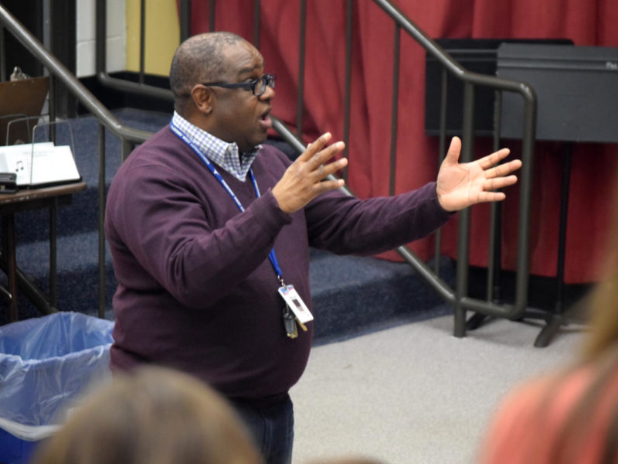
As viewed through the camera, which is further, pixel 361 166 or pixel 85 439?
pixel 361 166

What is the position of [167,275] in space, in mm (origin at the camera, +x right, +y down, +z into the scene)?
(-256, 79, 3912)

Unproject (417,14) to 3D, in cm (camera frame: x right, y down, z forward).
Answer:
(45, -91, 902)

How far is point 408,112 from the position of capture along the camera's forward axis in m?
9.04

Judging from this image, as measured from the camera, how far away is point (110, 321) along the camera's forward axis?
648 cm

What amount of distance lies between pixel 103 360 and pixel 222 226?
64.3 inches

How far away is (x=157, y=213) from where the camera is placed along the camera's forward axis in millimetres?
4014

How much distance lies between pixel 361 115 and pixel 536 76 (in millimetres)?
1570

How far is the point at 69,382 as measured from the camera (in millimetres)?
5692

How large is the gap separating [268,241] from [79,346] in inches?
105

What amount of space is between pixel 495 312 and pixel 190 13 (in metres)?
2.64

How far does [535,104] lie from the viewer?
7.77 metres

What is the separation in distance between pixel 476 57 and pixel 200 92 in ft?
13.2

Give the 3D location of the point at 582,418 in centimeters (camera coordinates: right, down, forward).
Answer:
(20, 14, 161)

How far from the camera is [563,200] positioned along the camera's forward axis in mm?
8423

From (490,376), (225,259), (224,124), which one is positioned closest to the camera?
(225,259)

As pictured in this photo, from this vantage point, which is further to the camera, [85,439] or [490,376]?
[490,376]

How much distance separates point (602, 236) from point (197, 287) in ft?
16.3

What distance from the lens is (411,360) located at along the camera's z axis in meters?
7.94

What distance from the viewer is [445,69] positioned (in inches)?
323

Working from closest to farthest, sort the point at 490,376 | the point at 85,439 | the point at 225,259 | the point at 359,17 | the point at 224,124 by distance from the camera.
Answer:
the point at 85,439 → the point at 225,259 → the point at 224,124 → the point at 490,376 → the point at 359,17

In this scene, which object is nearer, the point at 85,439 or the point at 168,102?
the point at 85,439

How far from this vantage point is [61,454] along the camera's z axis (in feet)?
4.60
